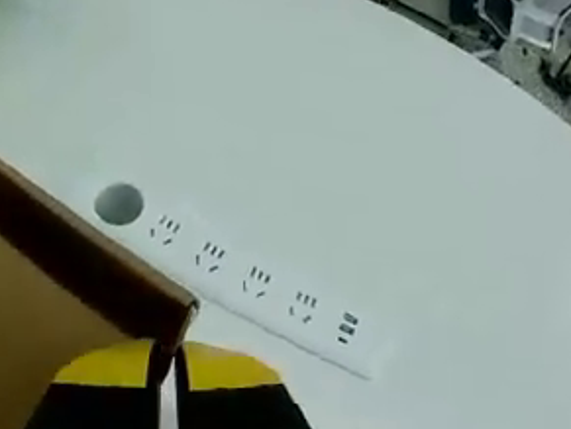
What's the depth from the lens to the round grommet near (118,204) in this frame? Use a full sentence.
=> The distance between the lens and the round grommet near (118,204) is 32.3 cm.
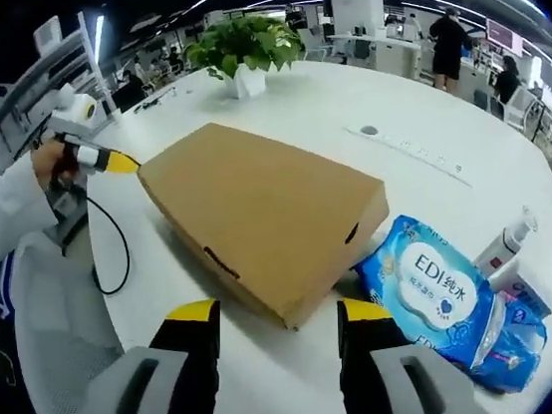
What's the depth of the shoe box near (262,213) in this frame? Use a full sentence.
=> The distance between the lens and the shoe box near (262,213) is 17.2 cm.
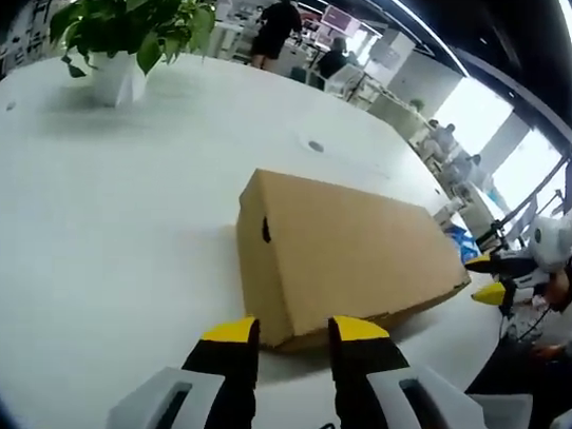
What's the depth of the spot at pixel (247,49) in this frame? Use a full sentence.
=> The distance between the lens and the spot at pixel (247,49) is 223.9 cm.
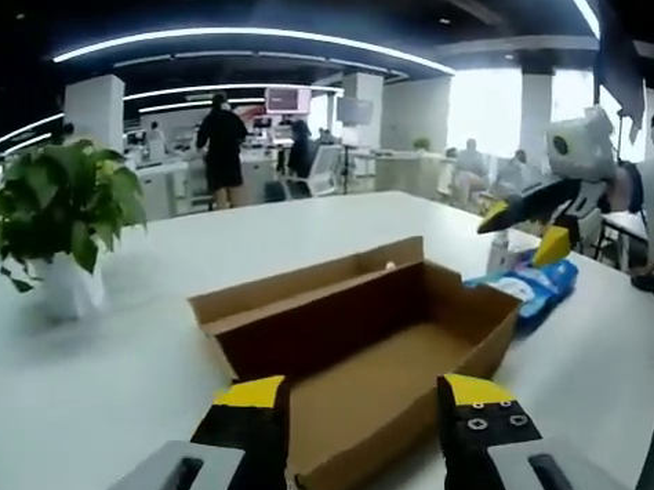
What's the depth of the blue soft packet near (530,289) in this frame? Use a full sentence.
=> The distance between the lens and the blue soft packet near (530,289) is 38.7 cm.
